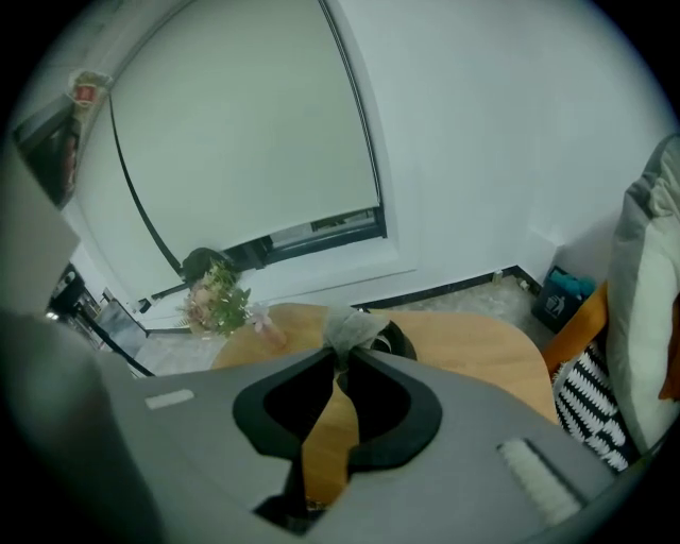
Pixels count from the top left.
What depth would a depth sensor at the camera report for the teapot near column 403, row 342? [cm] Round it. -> 18
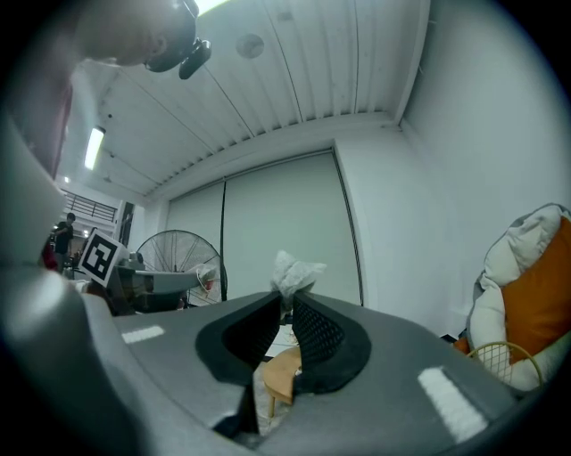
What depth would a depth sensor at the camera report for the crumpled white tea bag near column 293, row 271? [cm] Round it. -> 11
